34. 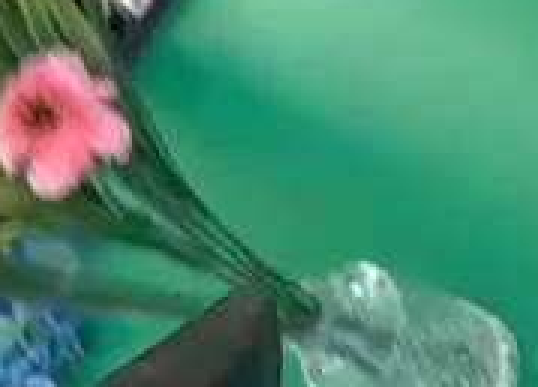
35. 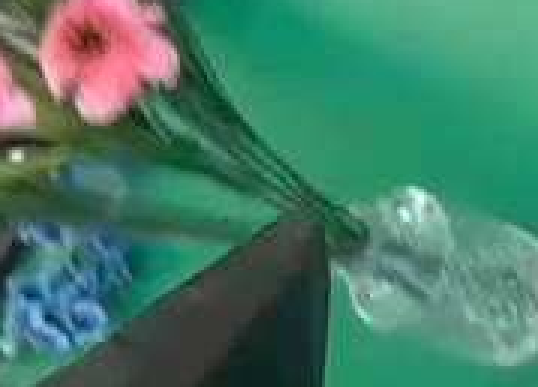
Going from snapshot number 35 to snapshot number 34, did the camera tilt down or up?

Up

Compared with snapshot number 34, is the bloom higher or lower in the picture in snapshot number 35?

Higher

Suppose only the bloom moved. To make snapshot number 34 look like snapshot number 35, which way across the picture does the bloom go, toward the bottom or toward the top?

Toward the top

